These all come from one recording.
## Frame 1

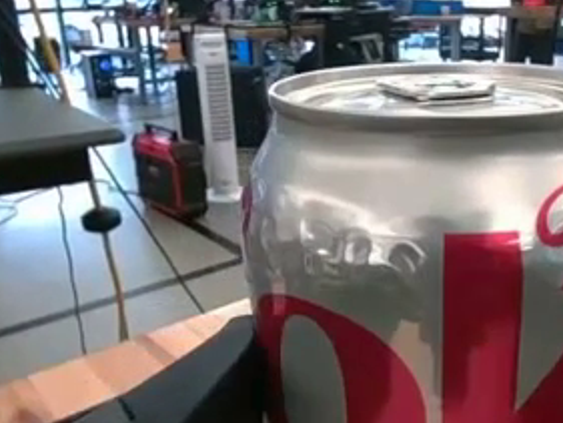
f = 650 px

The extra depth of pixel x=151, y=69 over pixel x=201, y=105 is 132 centimetres.
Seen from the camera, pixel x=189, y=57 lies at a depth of 387 centimetres.
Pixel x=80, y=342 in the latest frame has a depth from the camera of 242 centimetres.
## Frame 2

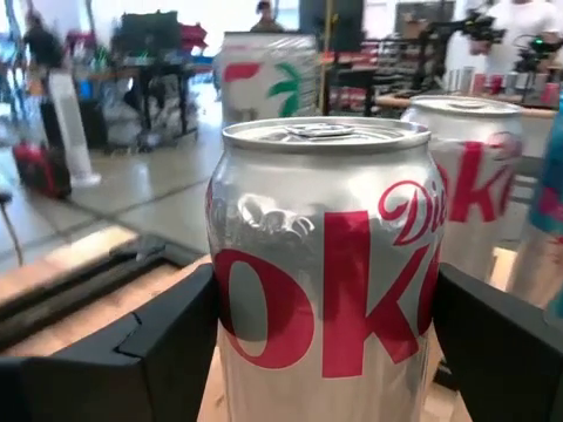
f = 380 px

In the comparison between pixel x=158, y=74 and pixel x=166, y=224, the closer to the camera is pixel x=166, y=224.
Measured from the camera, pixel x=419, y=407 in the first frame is 9 centimetres away.
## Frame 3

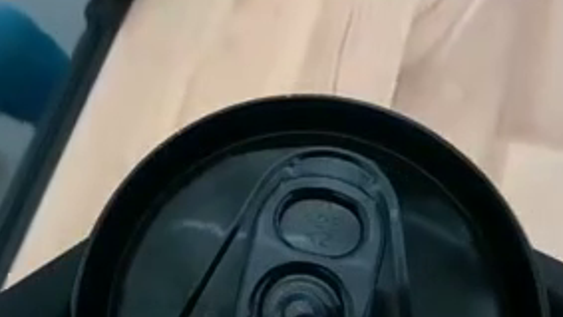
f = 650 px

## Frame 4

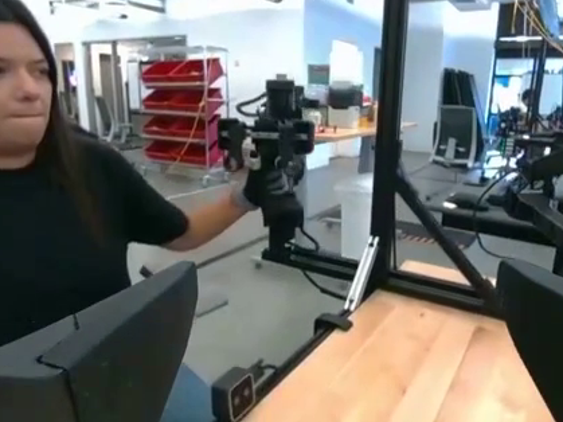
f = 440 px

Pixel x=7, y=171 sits 70 centimetres from the camera.
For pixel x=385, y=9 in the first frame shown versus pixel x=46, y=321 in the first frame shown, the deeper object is pixel x=385, y=9 in the first frame shown.
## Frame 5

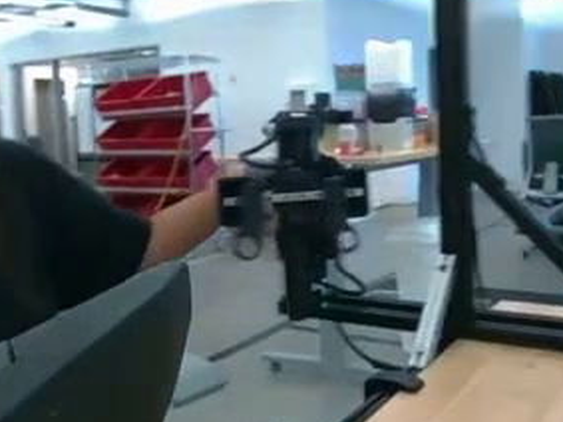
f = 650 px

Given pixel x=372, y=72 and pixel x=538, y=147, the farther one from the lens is pixel x=538, y=147.
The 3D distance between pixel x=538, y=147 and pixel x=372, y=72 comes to 236 centimetres.
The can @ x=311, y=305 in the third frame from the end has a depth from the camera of 7 centimetres.
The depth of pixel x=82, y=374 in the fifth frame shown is 8 centimetres.
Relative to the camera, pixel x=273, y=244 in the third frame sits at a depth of 7 centimetres.
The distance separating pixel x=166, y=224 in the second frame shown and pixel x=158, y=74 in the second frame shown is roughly 251 centimetres.
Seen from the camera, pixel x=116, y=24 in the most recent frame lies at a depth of 559 centimetres.
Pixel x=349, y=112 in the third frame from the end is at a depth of 8 centimetres.
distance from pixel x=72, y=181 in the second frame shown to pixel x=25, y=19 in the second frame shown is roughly 221 centimetres
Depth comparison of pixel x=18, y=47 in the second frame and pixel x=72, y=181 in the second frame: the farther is pixel x=18, y=47 in the second frame.
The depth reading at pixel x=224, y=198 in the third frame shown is 8 centimetres.
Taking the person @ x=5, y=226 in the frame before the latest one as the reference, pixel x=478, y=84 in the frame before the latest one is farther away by 422 centimetres.
